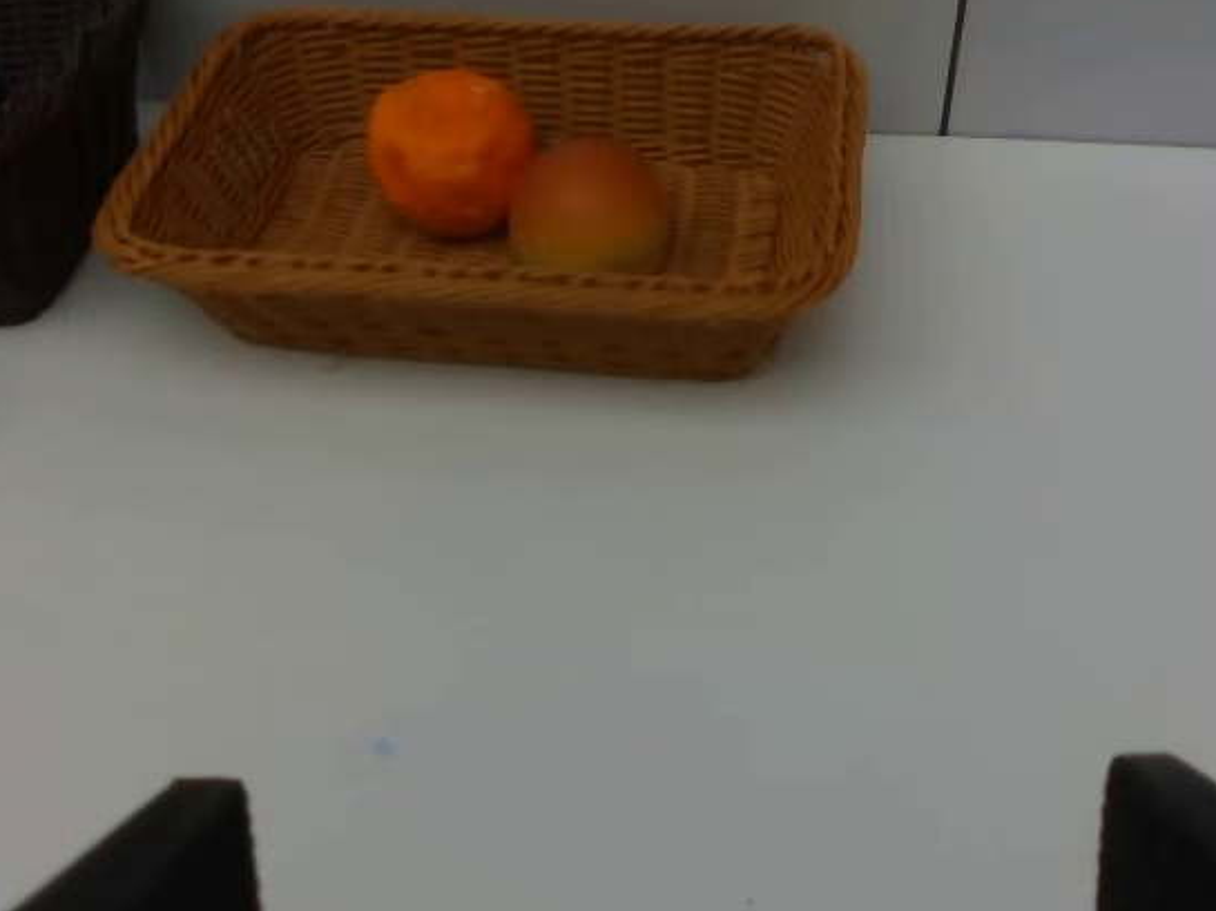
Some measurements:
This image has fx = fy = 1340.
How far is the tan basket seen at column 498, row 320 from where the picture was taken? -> Roughly 53.3 centimeters
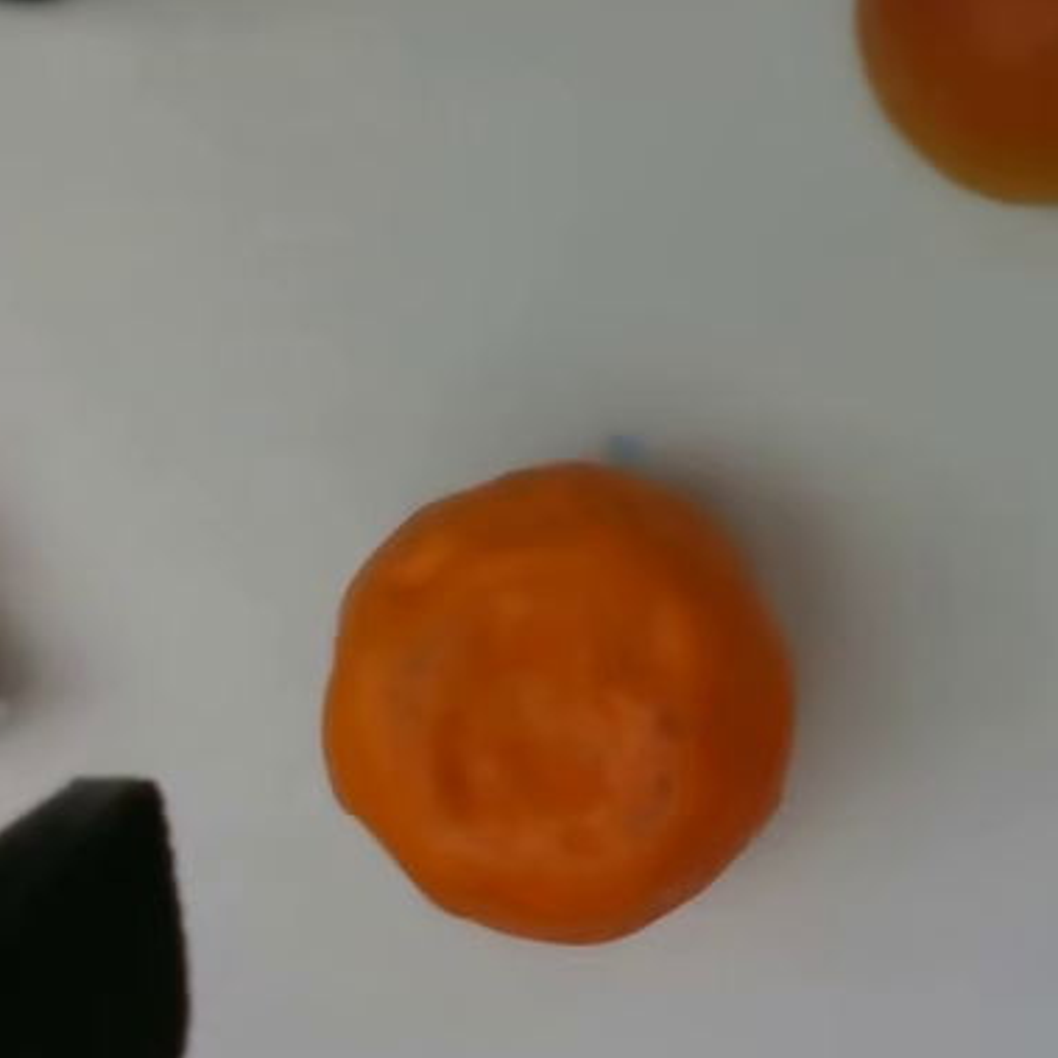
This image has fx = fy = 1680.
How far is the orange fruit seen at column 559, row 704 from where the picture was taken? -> Roughly 24.9 centimeters
